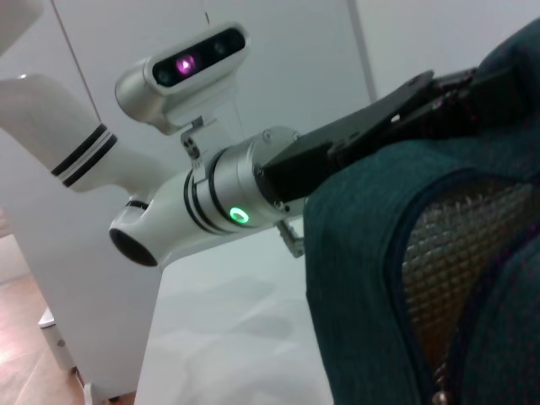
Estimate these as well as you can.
From the viewpoint of this photo, the surface at [256, 308] is 23 inches away.
The surface at [29, 45] appears at a camera distance of 46 inches.
Seen from the camera, the surface at [218, 17] lies further off than the surface at [423, 22] by about 10 inches.
Between the surface at [367, 21] and the surface at [29, 45], the distance is 30 inches.
Along the camera's viewing axis, the surface at [367, 21] is 45 inches out.
The distance between the lens and the surface at [83, 317] is 54 inches.
The scene depth at the surface at [328, 91] is 48 inches.
